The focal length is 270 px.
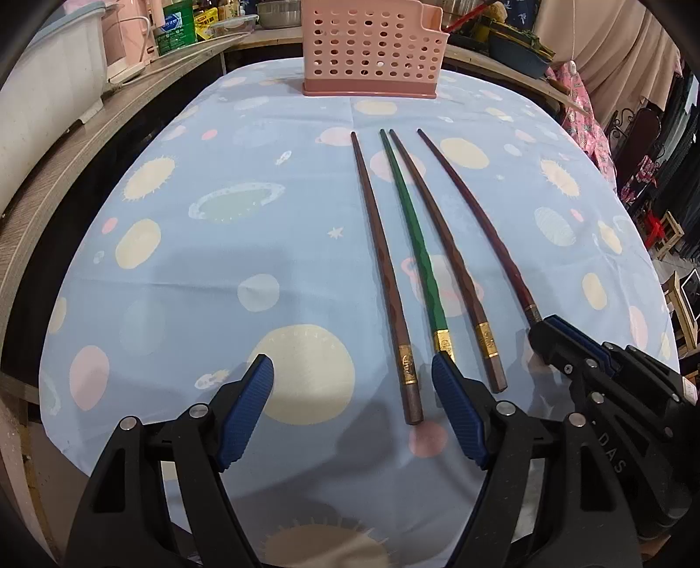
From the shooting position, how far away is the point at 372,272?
0.508 ft

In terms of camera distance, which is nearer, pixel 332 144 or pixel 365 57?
pixel 332 144

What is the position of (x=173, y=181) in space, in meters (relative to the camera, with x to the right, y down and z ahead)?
(-0.161, -0.093, 0.192)

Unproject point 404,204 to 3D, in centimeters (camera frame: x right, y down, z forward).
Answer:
(3.7, -5.6, 18.1)

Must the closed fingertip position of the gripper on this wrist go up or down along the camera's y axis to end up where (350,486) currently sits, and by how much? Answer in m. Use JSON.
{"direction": "down", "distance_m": 0.059}

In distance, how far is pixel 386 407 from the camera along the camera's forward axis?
0.119 metres

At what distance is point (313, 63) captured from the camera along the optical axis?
242 millimetres

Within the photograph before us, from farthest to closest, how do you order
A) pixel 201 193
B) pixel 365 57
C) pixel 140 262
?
pixel 365 57 > pixel 201 193 > pixel 140 262

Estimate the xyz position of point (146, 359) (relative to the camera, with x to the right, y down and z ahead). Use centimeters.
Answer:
(-11.9, 4.5, 11.9)

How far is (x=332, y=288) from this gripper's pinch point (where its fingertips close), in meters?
0.038

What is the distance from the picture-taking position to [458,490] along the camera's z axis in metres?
0.096

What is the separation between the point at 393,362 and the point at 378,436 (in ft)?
0.125

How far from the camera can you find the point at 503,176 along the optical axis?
0.702ft

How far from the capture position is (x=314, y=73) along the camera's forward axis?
25.4 centimetres

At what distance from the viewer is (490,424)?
67 mm

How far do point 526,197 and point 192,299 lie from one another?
0.919ft

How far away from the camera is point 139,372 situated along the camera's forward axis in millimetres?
114

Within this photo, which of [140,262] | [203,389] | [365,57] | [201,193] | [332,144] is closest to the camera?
[203,389]

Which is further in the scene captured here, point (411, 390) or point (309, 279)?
point (309, 279)

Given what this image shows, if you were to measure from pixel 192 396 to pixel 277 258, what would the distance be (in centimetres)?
9.3

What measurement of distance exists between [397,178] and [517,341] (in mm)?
144

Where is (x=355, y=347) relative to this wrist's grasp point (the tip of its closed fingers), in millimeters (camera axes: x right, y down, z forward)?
(3, -2, 2)

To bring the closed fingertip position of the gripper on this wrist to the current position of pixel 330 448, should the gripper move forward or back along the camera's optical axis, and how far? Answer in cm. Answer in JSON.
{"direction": "back", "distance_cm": 2.3}

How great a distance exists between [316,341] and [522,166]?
27.4 cm

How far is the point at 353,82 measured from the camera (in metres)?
0.269

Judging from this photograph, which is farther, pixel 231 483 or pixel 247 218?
pixel 247 218

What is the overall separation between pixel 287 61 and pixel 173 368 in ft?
1.820
